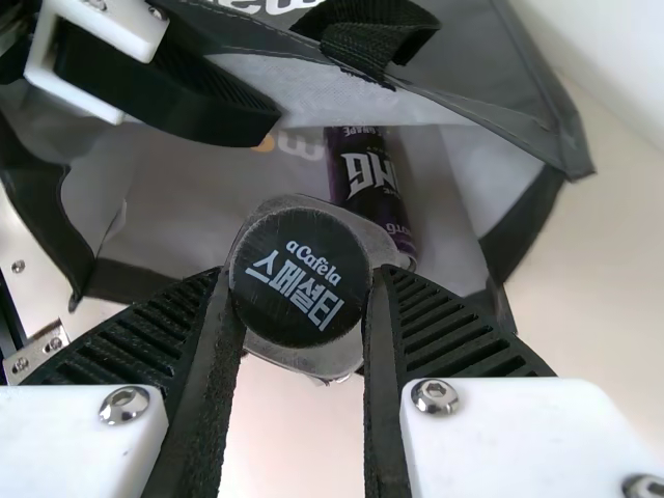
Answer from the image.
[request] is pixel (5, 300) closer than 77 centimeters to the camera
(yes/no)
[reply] yes
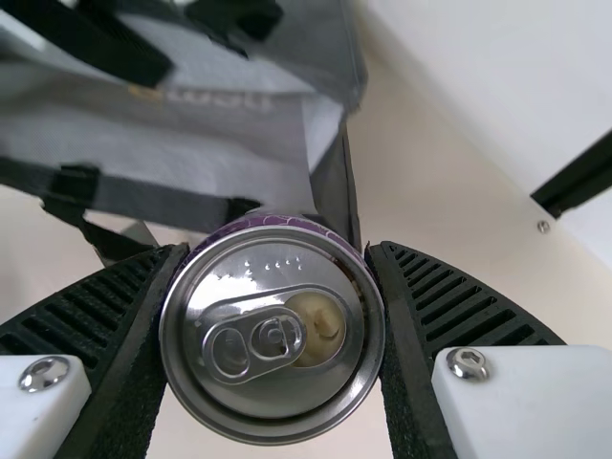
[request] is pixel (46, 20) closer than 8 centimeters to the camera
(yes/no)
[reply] no
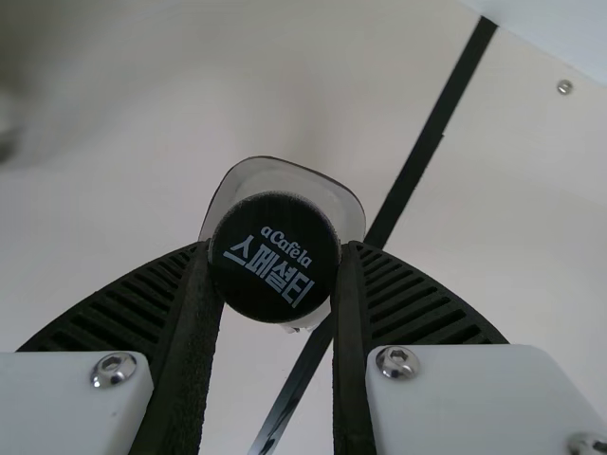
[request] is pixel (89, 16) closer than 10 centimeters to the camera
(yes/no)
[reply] no
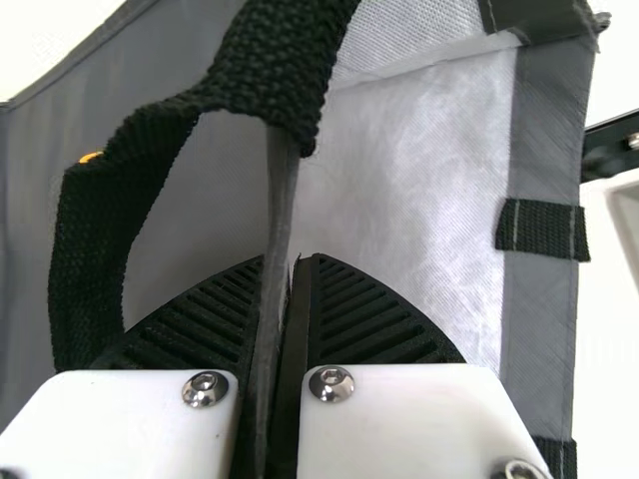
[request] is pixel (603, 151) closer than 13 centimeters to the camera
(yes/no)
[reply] no
